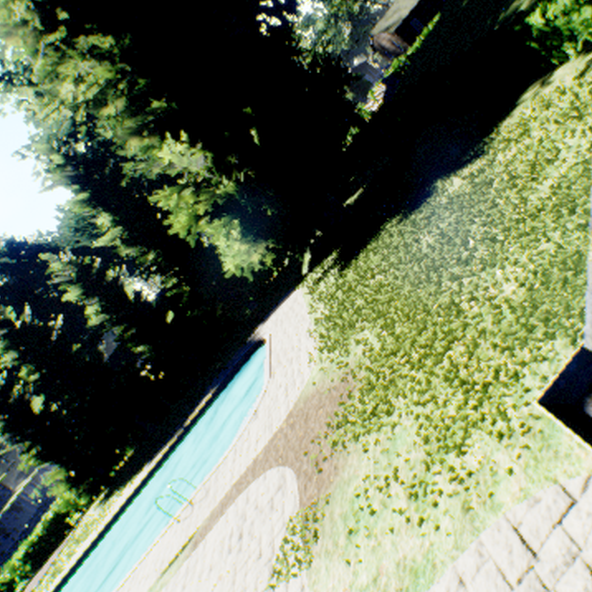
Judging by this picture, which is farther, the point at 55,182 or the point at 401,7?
the point at 401,7

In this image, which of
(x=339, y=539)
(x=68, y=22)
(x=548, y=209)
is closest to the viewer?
(x=339, y=539)

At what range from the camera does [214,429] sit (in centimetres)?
2826

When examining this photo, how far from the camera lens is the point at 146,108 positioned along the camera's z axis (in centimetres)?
2332

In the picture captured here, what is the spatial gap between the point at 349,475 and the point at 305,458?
240 centimetres

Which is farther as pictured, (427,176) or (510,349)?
(427,176)

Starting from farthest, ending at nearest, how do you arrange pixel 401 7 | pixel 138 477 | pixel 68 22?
1. pixel 401 7
2. pixel 138 477
3. pixel 68 22

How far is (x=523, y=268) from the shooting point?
29.5 ft

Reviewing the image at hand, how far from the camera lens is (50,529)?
1595 inches

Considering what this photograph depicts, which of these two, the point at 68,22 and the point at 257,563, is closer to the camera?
the point at 257,563

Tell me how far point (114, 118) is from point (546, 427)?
2269 centimetres

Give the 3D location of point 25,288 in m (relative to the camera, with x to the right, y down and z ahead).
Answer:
(-25.21, -1.06, 51.77)

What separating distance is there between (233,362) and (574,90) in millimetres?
20917

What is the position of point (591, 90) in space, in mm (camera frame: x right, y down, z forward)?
(6767, -4722, 11215)

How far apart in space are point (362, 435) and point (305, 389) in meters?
5.14

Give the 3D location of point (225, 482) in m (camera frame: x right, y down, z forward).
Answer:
(-1.95, 5.20, 16.08)

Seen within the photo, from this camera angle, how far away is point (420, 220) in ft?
53.1

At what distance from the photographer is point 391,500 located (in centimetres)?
828

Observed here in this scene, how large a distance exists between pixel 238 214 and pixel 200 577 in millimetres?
14032

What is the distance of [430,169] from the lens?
766 inches

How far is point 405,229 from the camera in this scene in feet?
54.6

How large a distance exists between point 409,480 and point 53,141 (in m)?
37.0

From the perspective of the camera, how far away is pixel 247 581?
1081cm
